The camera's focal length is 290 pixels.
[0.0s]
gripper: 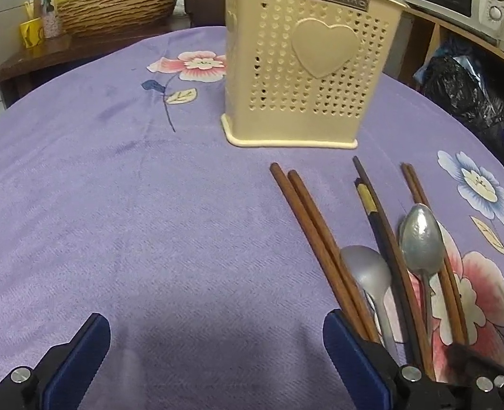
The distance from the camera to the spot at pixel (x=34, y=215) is 16.7 cm.
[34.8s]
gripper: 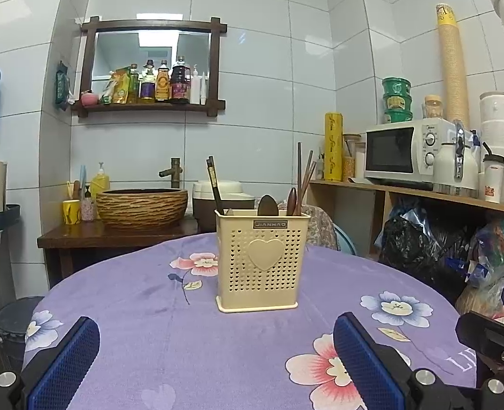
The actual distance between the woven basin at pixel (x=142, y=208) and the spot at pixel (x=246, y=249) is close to 67.1 cm.
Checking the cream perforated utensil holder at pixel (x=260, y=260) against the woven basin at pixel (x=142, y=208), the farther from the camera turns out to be the woven basin.
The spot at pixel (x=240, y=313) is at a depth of 43.1 cm.
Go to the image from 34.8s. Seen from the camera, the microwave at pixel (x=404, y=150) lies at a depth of 105.3 cm.
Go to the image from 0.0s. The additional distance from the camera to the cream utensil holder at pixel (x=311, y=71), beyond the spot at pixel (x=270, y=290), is 5.7 cm.
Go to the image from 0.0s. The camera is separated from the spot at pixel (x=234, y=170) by 22.5 cm.
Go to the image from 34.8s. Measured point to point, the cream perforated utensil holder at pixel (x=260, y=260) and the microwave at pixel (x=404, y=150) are 92.0 cm apart.
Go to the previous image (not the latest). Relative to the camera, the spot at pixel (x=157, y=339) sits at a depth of 12.5 cm.
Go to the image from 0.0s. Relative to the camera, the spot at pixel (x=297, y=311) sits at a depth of 14.8 cm.
